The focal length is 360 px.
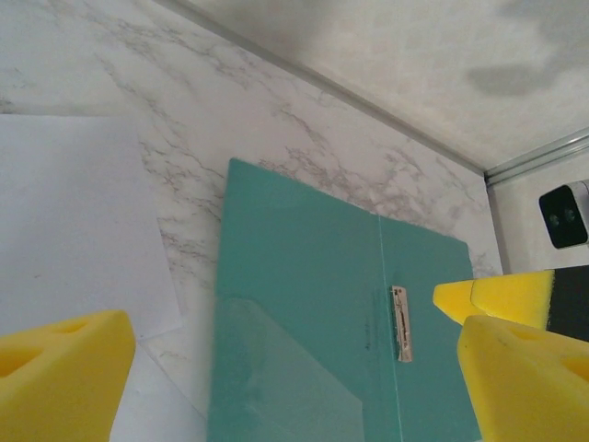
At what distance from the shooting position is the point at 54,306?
0.912ft

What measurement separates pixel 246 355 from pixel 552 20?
56.4 cm

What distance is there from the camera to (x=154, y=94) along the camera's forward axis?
15.21 inches

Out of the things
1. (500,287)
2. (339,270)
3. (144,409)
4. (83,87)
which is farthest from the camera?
(339,270)

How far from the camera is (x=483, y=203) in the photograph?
2.450ft

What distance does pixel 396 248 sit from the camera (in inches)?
21.08

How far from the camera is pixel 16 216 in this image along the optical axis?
28.2 centimetres

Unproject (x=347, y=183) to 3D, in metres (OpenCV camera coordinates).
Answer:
(0.078, -0.051, 0.520)

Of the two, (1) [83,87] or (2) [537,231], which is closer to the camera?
(1) [83,87]

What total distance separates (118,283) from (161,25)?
30.5 cm

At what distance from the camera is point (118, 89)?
1.196 ft

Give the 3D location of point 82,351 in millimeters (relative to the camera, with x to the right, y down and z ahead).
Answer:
(-44, 27, 74)

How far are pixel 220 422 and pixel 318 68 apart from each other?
1.610ft

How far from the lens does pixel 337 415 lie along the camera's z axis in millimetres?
390

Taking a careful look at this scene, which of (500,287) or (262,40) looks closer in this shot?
(500,287)

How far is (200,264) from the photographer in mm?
356

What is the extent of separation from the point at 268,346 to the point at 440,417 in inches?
11.07

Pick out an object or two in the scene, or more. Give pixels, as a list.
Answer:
- clear glossy pocket (276, 368)
